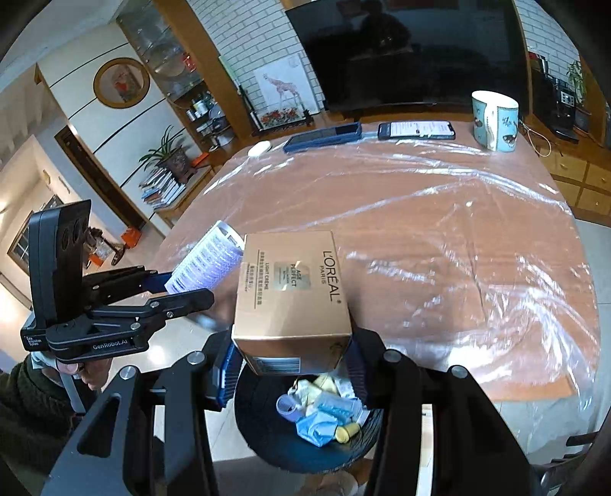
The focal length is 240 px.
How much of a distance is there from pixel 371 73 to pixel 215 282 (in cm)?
130.8

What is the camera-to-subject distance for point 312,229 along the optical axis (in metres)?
0.287

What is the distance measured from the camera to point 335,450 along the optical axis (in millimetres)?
301

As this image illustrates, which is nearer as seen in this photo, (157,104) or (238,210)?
(238,210)

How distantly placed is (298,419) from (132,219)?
339.9 centimetres

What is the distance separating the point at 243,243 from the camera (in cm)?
17.0

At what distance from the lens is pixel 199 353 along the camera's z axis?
7.9 centimetres

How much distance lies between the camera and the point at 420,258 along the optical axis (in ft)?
0.667

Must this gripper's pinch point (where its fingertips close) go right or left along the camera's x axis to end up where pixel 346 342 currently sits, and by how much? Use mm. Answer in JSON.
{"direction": "right", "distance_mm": 20}

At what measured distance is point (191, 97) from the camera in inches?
63.91

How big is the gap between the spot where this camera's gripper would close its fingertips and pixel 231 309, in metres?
0.148

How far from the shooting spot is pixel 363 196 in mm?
288

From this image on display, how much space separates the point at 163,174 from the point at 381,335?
177.9cm

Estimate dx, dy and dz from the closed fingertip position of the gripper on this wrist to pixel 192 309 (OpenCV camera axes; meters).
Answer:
(-0.078, 0.003, 0.035)

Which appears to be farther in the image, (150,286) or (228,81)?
(228,81)

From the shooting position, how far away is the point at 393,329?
0.576 feet

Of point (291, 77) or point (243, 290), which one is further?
point (291, 77)

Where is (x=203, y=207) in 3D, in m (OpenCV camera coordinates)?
(-0.187, -0.102, 0.455)

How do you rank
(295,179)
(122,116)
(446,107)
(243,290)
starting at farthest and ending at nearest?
(122,116)
(446,107)
(295,179)
(243,290)

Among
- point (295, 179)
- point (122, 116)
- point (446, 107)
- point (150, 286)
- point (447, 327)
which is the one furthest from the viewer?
point (122, 116)

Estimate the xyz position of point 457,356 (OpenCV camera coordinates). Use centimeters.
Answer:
(12.6, 7.7, 13.7)

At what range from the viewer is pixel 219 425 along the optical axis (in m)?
0.893

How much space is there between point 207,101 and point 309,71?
94.6 cm

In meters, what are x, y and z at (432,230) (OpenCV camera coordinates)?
(0.146, -0.028, 0.215)

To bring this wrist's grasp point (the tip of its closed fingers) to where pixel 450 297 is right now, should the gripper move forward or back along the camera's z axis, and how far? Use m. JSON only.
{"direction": "forward", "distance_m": 0.038}

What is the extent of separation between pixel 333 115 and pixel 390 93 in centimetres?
48.4

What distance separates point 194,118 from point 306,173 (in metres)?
1.973
